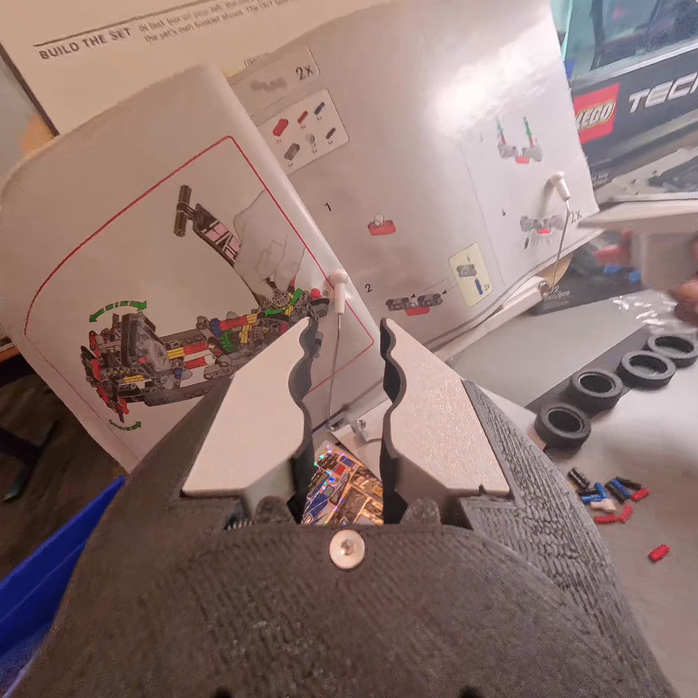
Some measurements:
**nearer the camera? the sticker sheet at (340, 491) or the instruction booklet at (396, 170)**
The closer one is the instruction booklet.

